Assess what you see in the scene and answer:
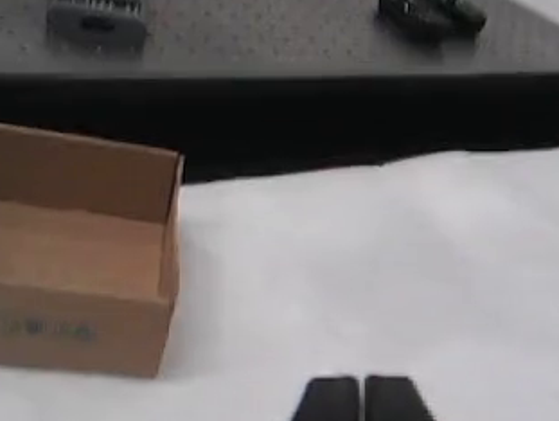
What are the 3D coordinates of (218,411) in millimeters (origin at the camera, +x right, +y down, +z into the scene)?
(-29, 97, 435)

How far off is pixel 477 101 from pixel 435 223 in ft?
0.689

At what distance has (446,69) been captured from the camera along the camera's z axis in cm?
77.6

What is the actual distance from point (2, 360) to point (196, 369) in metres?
0.092

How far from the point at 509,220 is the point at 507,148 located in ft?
0.702

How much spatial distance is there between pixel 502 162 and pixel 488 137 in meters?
0.087

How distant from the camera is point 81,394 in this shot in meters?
0.427

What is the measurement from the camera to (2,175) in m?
0.540

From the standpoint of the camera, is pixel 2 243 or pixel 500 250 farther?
pixel 500 250

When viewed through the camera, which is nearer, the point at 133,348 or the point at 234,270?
the point at 133,348

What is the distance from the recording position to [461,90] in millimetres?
788

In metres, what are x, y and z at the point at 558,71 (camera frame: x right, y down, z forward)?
(0.274, -0.137, 0.855)

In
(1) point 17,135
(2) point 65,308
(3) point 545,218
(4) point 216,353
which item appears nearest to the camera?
(2) point 65,308

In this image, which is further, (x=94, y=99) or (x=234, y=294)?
(x=94, y=99)

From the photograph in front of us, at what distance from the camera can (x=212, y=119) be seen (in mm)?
665

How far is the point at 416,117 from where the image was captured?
0.774m

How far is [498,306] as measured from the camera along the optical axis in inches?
22.24

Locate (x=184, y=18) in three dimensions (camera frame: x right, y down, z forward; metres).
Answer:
(-0.077, -0.157, 0.735)

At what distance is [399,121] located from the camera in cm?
76.6

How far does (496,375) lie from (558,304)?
105 mm

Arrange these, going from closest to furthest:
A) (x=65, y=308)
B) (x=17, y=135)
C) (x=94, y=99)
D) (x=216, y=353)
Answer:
1. (x=65, y=308)
2. (x=216, y=353)
3. (x=17, y=135)
4. (x=94, y=99)

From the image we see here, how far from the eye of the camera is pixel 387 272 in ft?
1.875

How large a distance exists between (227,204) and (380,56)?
0.796 ft
